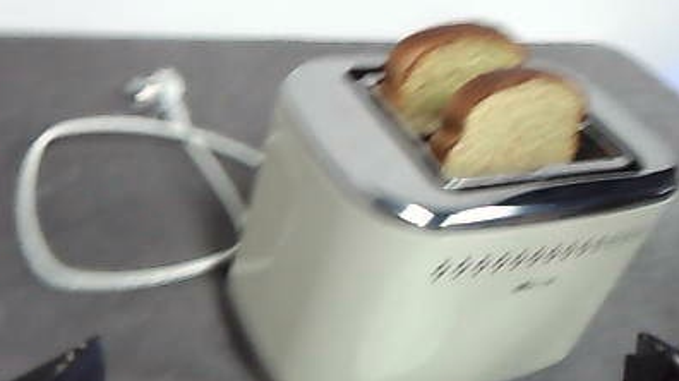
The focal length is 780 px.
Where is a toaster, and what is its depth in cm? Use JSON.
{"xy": [424, 272], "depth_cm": 40.1}
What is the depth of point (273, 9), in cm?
85.2
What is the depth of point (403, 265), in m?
0.40
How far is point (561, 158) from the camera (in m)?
0.47
